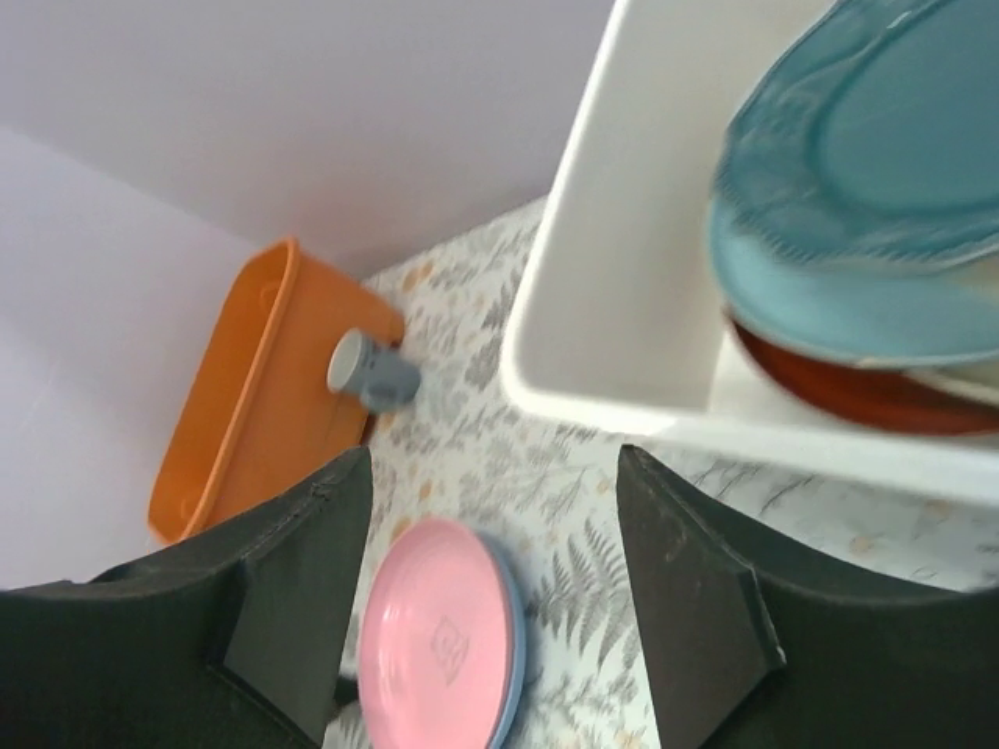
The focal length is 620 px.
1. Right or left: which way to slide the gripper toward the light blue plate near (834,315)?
right
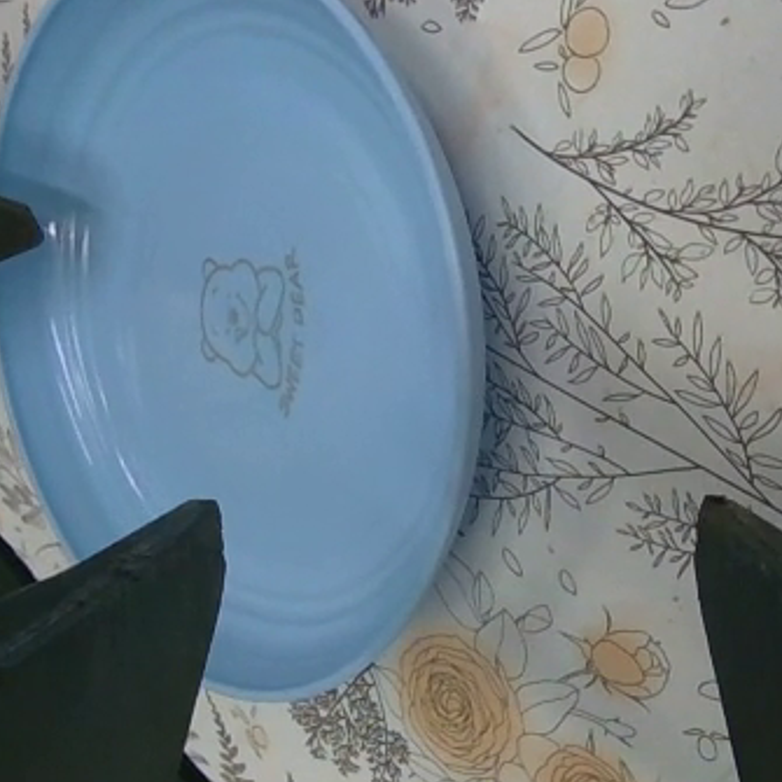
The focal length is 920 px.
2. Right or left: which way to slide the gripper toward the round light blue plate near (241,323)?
left
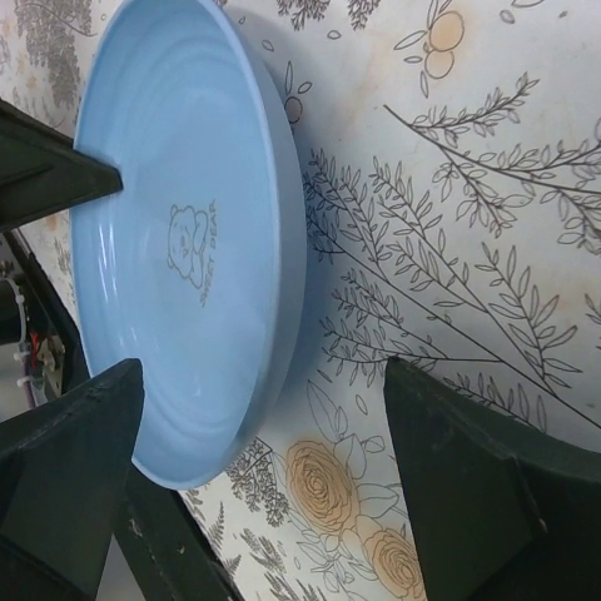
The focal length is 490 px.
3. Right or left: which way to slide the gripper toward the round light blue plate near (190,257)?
left
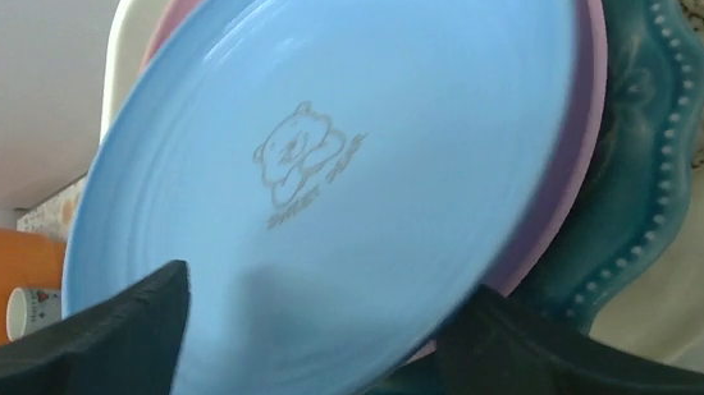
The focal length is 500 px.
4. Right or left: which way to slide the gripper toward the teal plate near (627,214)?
right
